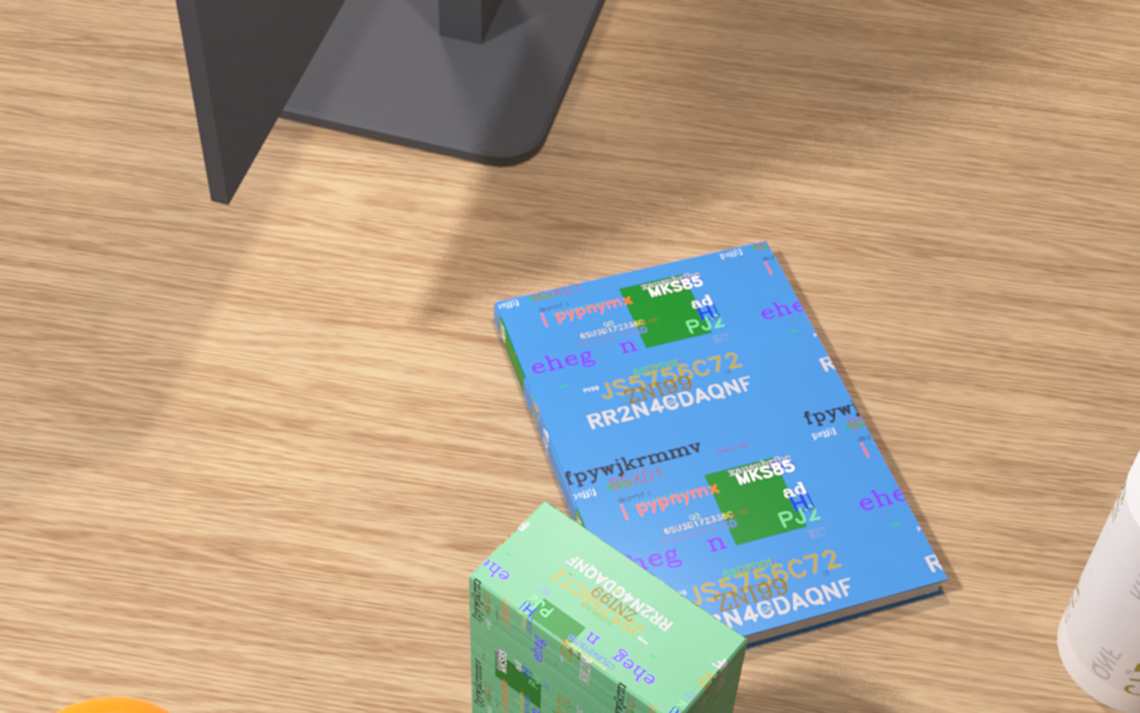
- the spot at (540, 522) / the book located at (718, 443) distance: 0.241 m
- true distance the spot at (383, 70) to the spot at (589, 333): 0.222 m
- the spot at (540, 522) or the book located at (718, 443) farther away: the book located at (718, 443)
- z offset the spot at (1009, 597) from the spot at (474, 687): 0.151 m
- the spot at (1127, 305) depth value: 0.919 m
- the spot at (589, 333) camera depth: 0.879 m
